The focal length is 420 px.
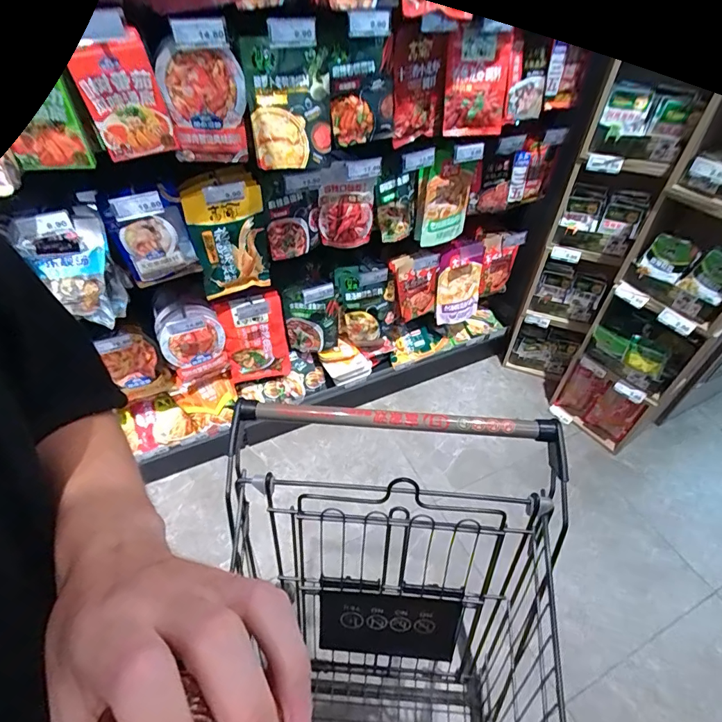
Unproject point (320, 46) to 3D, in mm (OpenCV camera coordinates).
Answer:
(-85, -657, 883)

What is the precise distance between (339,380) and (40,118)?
1.047 m

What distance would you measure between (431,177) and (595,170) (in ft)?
1.633

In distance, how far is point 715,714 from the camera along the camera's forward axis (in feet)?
3.370

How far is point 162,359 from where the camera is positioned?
4.202 feet

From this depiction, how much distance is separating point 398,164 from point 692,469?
143.7cm

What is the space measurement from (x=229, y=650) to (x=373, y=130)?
3.682ft

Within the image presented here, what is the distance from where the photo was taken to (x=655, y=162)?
1164 mm

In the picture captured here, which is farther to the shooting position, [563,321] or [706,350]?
[563,321]

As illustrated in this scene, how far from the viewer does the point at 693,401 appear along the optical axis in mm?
1679

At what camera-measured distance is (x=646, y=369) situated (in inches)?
51.31

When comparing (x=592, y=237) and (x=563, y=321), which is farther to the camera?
(x=563, y=321)

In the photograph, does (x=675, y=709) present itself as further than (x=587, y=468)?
No

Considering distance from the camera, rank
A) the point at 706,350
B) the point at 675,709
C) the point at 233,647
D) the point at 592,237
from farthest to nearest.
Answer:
1. the point at 592,237
2. the point at 706,350
3. the point at 675,709
4. the point at 233,647

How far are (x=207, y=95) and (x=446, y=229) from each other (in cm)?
77.1

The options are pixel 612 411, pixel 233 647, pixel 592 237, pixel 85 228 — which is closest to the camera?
pixel 233 647

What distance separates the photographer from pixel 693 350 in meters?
1.234

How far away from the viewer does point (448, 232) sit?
1400 millimetres

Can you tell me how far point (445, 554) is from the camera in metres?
1.200

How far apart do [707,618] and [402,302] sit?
50.38 inches

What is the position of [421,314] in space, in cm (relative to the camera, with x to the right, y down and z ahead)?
(22.5, -17.3, 158.5)

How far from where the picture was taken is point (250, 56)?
0.854 metres

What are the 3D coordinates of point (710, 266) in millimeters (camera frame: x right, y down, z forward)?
(902, -243, 1091)
